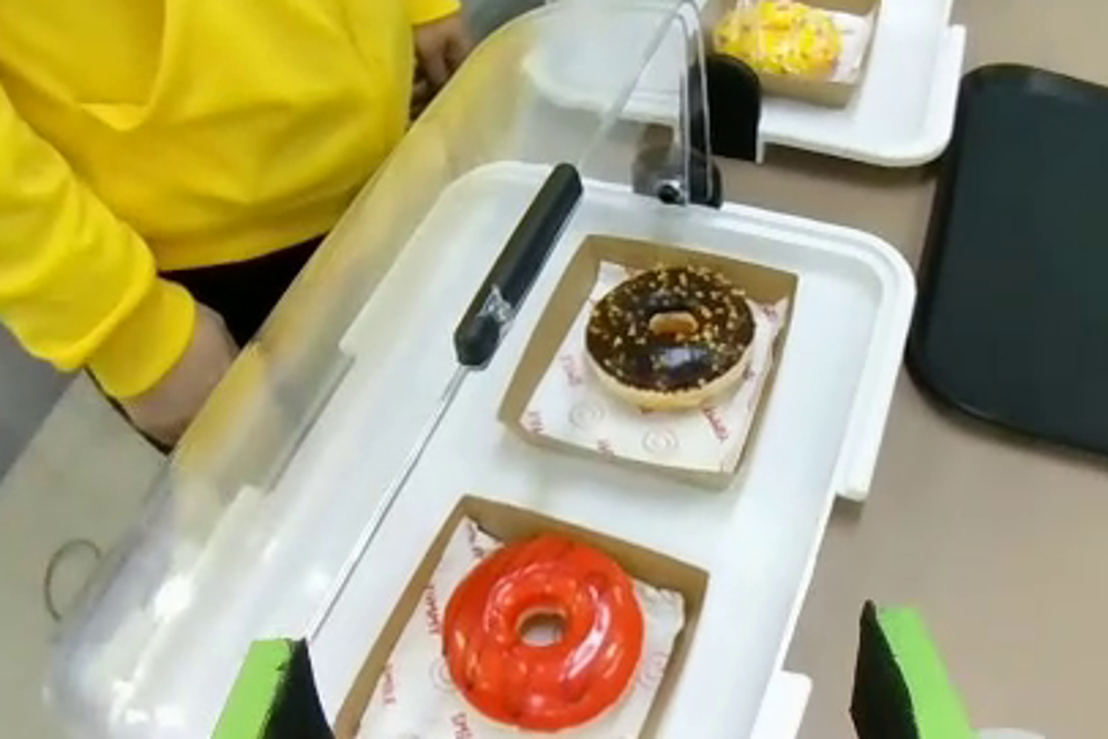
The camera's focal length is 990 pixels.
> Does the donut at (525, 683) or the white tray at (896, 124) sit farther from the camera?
the white tray
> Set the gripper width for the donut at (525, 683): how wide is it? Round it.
0.09 meters
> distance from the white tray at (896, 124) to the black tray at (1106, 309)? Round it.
0.20 meters
